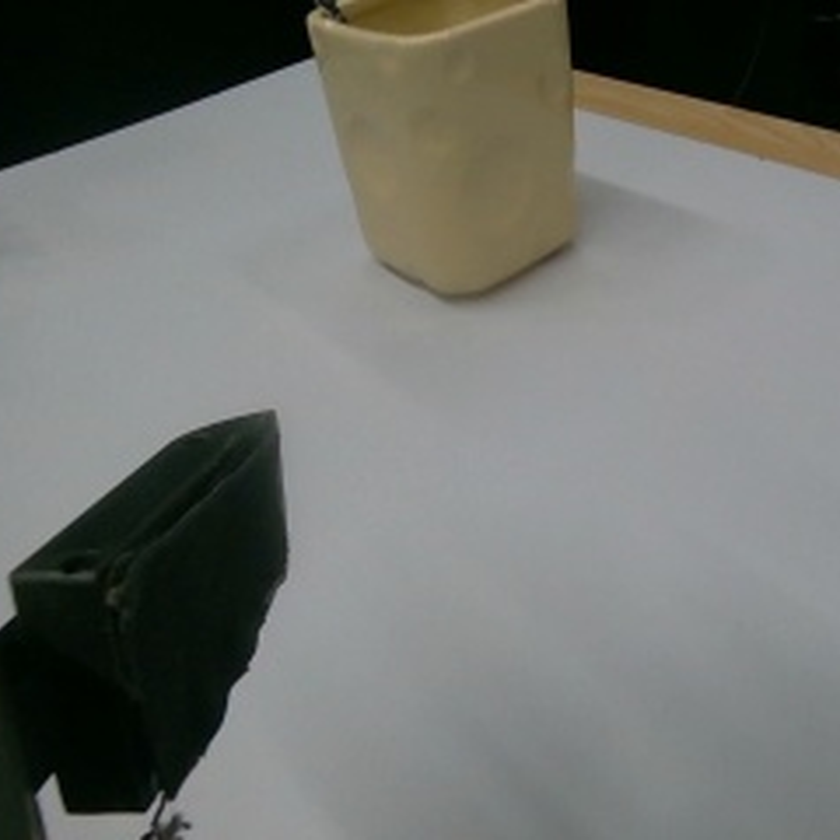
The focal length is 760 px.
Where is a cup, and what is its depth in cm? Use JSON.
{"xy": [446, 71], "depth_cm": 26.6}
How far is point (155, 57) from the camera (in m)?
0.628
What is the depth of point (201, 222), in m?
0.423
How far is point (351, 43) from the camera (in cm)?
27.5
